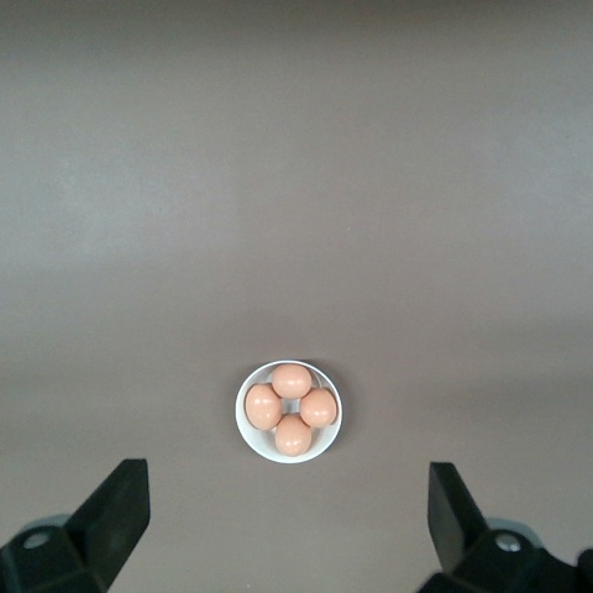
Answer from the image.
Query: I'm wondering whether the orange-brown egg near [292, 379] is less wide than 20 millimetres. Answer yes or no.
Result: No
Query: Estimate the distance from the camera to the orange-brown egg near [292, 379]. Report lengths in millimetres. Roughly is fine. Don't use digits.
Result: Five hundred twenty millimetres
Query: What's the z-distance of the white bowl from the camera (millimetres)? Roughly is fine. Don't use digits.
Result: Five hundred forty-four millimetres
